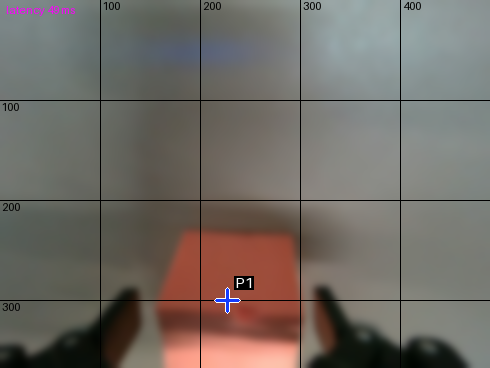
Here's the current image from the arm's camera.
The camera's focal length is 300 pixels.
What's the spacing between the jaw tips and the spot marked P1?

4 centimetres

